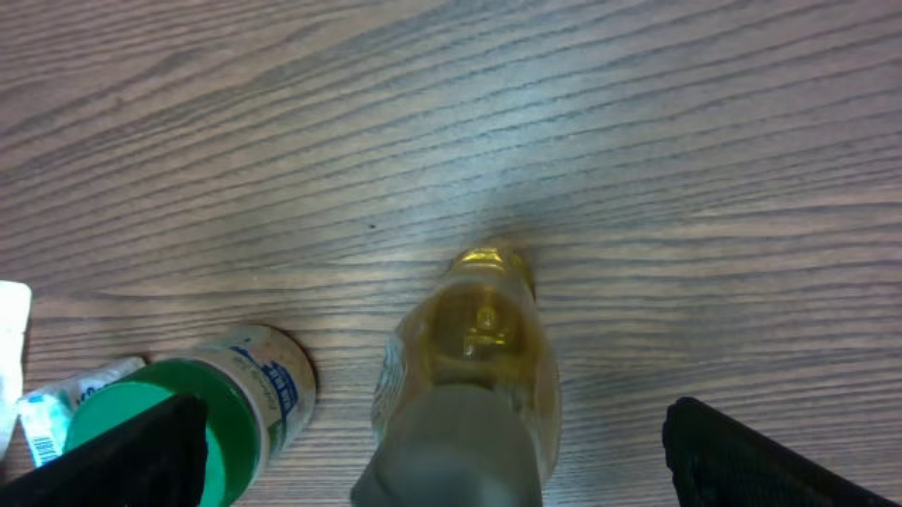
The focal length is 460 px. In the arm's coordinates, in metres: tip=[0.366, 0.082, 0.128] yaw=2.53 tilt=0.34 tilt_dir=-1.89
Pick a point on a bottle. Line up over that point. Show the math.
Bottle: pixel (245, 372)
Spot straight below the gripper: (476, 294)
Error right in the image ≈ -0.095 m
Error up in the image ≈ -0.027 m
Image right, in the arm's axes = (cos(yaw), sin(yaw)) = (cos(2.53), sin(2.53)) = (-0.819, 0.574)
Image up, in the arm's axes = (-sin(yaw), cos(yaw)) = (-0.574, -0.819)
Move = error right × image right + error up × image up = -0.095 × (-0.819, 0.574) + (-0.027) × (-0.574, -0.819) = (0.093, -0.032) m
Target = tip + move = (0.366, 0.082) + (0.093, -0.032) = (0.459, 0.050) m
Distance to move = √(0.093² + (-0.032)²) = 0.098 m
Lined up to begin with (within 0.02 m)? 0.098 ≥ 0.02, so no
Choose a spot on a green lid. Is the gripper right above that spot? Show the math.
Green lid: pixel (171, 378)
Spot straight below the gripper: (476, 294)
Error right in the image ≈ -0.109 m
Error up in the image ≈ -0.020 m
Image right, in the arm's axes = (cos(yaw), sin(yaw)) = (cos(2.53), sin(2.53)) = (-0.819, 0.574)
Image up, in the arm's axes = (-sin(yaw), cos(yaw)) = (-0.574, -0.819)
Move = error right × image right + error up × image up = -0.109 × (-0.819, 0.574) + (-0.020) × (-0.574, -0.819) = (0.101, -0.046) m
Target = tip + move = (0.366, 0.082) + (0.101, -0.046) = (0.467, 0.036) m
Distance to move = √(0.101² + (-0.046)²) = 0.111 m
Lined up (within 0.02 m)? 0.111 ≥ 0.02, so no
